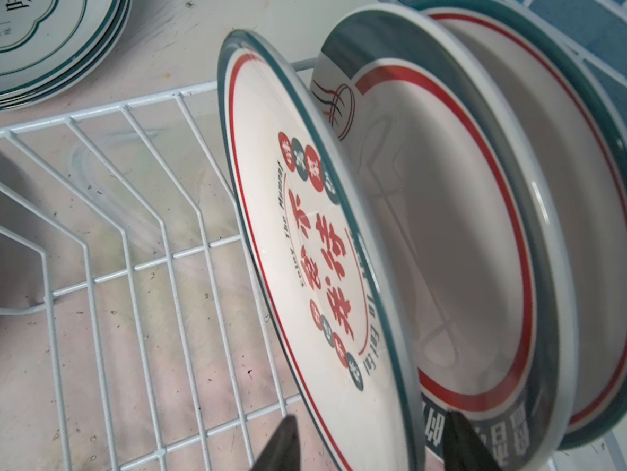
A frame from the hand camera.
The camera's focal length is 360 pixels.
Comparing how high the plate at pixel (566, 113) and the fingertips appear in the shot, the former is higher.
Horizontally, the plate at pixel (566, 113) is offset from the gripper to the right.
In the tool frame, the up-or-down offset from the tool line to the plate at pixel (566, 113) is 67 mm up.
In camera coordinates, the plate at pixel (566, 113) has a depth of 109 mm.
